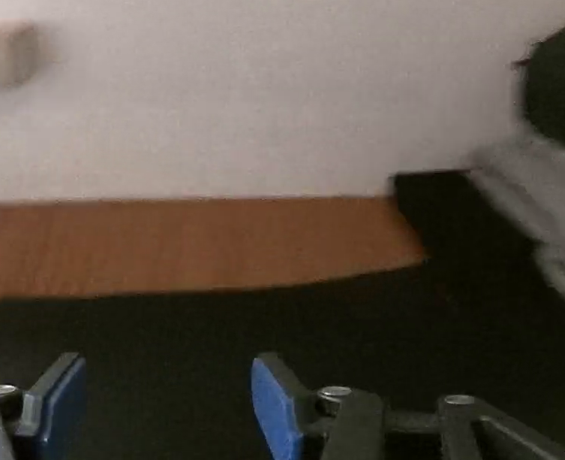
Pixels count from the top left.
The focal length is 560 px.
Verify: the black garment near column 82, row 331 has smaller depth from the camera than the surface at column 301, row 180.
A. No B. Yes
B
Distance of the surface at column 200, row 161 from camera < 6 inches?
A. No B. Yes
A
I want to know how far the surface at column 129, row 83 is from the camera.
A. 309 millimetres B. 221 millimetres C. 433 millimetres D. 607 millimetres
A
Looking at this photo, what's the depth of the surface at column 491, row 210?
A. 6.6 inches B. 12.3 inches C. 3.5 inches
B
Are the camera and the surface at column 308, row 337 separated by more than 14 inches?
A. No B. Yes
A
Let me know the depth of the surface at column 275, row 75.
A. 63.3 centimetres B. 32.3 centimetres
B
